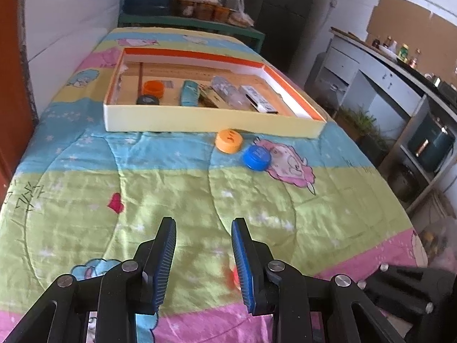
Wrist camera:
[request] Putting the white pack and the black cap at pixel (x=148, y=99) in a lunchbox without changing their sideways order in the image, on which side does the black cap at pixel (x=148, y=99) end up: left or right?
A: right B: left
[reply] B
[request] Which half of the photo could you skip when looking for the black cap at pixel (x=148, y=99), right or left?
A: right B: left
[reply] A
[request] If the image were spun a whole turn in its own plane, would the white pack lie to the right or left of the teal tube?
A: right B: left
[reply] A
